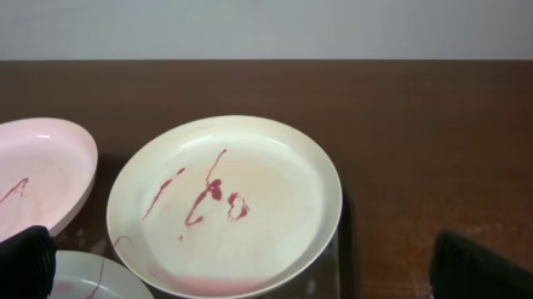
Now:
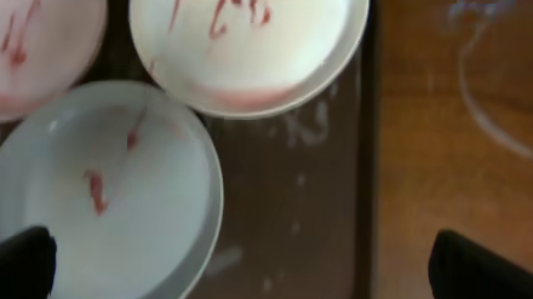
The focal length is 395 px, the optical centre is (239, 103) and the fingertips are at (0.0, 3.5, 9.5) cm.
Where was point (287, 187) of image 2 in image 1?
out of view
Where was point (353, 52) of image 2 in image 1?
[327, 247]
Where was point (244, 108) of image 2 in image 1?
[208, 292]
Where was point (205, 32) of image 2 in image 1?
[181, 219]
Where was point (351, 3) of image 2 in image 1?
[327, 204]
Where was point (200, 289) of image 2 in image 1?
out of view
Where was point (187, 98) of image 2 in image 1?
[147, 275]
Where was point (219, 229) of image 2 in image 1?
out of view
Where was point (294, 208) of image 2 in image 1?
out of view
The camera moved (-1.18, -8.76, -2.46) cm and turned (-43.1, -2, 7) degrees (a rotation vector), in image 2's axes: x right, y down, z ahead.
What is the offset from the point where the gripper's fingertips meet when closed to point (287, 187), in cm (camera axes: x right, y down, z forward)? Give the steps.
Match in image 1: out of view, so can't triangulate
Depth by eye ~ 29.0 cm
Right of the camera = (x - centre x) * depth / focal length = (287 - 239) * 29.0 / 395 = 3.5 cm
Down from the camera = (y - centre y) * depth / focal length = (187 - 103) * 29.0 / 395 = 6.2 cm
Offset = (right, down, depth) - fingertips = (3.5, 6.2, 29.0) - (0.0, 3.5, 9.5) = (3.5, 2.7, 19.5) cm
If I closed now, would that point be between the fingertips? no
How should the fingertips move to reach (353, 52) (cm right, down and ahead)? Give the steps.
Match in image 1: (327, 247)
Lens distortion: small
Corrected for the turn = (327, 247) rotated by (43.1, 2, -7) degrees = (343, -79)
Parallax in y = -79 - 52 = -131 px
Pixels from centre = -79 - 103 = -182 px
Depth = (focal length * move down - pixels from centre * move ahead) / parallax = (395 * (-8.76) - (-182) * (-2.46)) / (-131) = (-3460.2 - 447.72) / (-131) = -3907.92 / (-131) = 29.8 cm
Right of the camera = (x - centre x) * depth / focal length = (353 - 239) * 29.8 / 395 = 8.6 cm
Down from the camera = (y - centre y) * depth / focal length = (52 - 103) * 29.8 / 395 = -3.8 cm
Offset = (right, down, depth) - fingertips = (8.6, -3.8, 29.8) - (0.0, 3.5, 9.5) = (8.6, -7.3, 20.3) cm
If I closed now, would that point be between the fingertips? no
